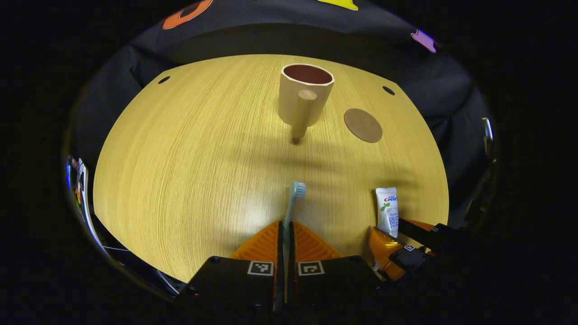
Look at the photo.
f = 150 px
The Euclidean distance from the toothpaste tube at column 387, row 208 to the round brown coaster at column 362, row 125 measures 8.0 inches.
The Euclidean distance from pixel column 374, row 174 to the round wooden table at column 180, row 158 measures 13.5 inches.
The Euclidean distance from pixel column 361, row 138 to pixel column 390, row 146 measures 3.4 inches.
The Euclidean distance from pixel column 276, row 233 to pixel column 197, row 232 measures 5.3 inches.
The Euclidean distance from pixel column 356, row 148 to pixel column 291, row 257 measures 9.0 inches.
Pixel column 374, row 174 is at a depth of 8.8 inches.
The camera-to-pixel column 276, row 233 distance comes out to 4.8 inches.
